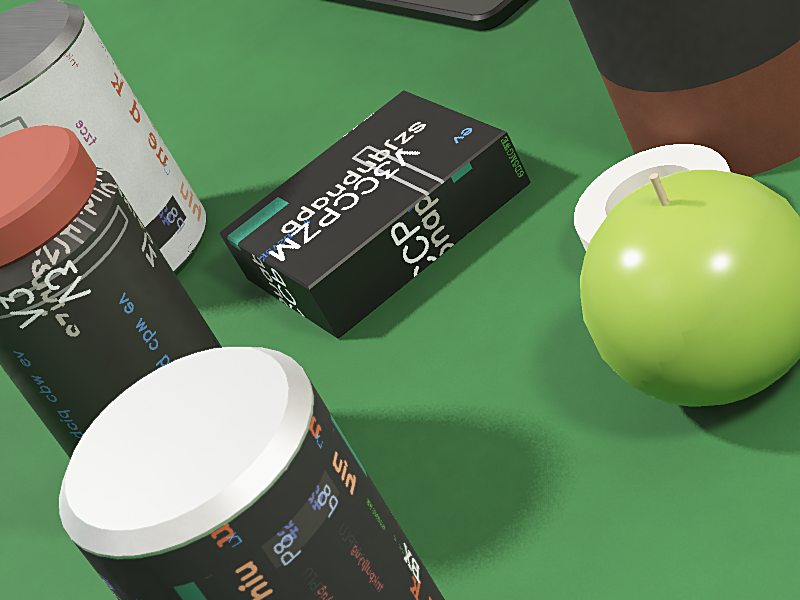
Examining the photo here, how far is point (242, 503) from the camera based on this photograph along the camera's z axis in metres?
0.38

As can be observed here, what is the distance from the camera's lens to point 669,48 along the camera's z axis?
0.57 metres

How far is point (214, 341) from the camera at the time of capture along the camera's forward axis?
564 mm

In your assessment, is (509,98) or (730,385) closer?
(730,385)

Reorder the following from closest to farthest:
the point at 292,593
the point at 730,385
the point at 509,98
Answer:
the point at 292,593 < the point at 730,385 < the point at 509,98

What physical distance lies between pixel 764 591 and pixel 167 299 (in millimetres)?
204

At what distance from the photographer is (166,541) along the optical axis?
377 mm

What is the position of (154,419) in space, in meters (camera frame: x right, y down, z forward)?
(-0.058, 0.028, 0.409)

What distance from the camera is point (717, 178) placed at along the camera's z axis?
19.43 inches

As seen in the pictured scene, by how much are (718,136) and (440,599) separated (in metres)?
0.22

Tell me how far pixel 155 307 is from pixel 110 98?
16.0 cm

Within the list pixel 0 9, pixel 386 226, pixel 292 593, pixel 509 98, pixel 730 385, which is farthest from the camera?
pixel 0 9

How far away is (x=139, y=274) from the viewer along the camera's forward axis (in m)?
0.53

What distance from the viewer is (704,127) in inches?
22.98

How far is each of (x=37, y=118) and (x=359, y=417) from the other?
6.90 inches

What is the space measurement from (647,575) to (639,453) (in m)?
0.05

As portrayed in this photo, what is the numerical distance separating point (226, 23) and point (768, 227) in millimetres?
455

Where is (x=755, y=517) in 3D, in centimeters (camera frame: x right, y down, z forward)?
(9.7, 6.0, 47.4)

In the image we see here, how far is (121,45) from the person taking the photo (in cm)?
91.0

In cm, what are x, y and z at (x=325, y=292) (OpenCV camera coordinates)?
(-2.6, -0.3, 61.2)

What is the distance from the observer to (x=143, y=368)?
1.751 ft

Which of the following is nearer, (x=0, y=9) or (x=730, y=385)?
(x=730, y=385)

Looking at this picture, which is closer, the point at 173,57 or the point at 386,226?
the point at 386,226
